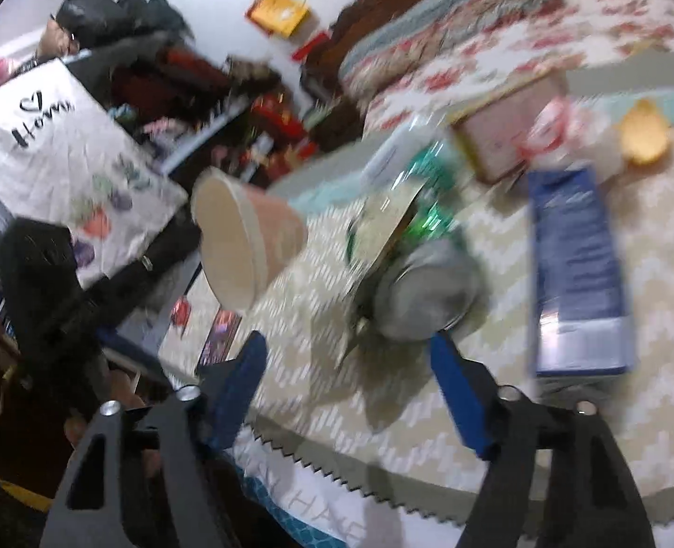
### Report the depth value at the spot at x=319, y=43. Roughly is fine. Tell me briefly.
The depth at the spot at x=319, y=43 is 169 cm.

### Report the depth value at the spot at x=352, y=82. Roughly is fine. Tell me briefly.
The depth at the spot at x=352, y=82 is 123 cm.

### Report the depth value at the spot at x=585, y=331. Roughly is fine. Tell me briefly.
The depth at the spot at x=585, y=331 is 7 cm.

### Report the depth value at the spot at x=336, y=42. Roughly is fine. Tell me briefly.
The depth at the spot at x=336, y=42 is 165 cm.

### Report the depth value at the spot at x=447, y=63. Roughly is fine. Tell me briefly.
The depth at the spot at x=447, y=63 is 84 cm.

### Report the depth value at the spot at x=421, y=386. Roughly is fine. Tell me briefly.
The depth at the spot at x=421, y=386 is 16 cm.

### What's the z-distance of the spot at x=286, y=484 from the camera? Roughly is fine. Use a full sentence.
From where the picture was taken, the spot at x=286, y=484 is about 18 cm away.

